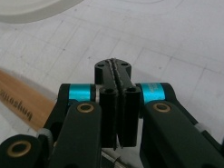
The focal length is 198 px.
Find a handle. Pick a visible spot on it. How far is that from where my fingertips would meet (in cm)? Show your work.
Where the fingertips would meet: at (106, 80), depth ~ 11.2 cm
Handle: at (16, 96), depth ~ 14.3 cm
Forward = object depth - fingertip depth = 14.3 - 11.2 = 3.1 cm
Right of the fingertips ~ -6.3 cm
Down from the fingertips ~ 1.4 cm
Straight-line distance = sqrt(forward**2 + right**2 + down**2) = sqrt(3.1**2 + (-6.3)**2 + 1.4**2) = 7.2 cm
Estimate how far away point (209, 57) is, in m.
0.12
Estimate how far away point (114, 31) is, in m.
0.15
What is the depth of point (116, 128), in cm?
7.8
